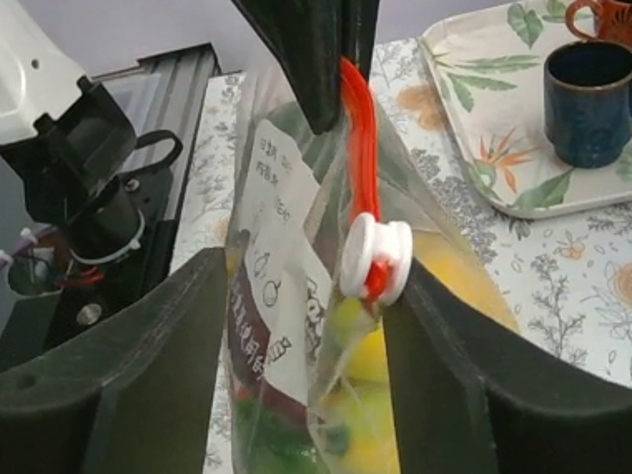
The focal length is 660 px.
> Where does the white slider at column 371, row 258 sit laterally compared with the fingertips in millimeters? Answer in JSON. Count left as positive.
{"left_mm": -14}
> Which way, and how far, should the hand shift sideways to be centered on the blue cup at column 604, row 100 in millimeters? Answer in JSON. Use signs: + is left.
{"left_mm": -204}
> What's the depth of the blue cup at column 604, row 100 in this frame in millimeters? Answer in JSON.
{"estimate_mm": 448}
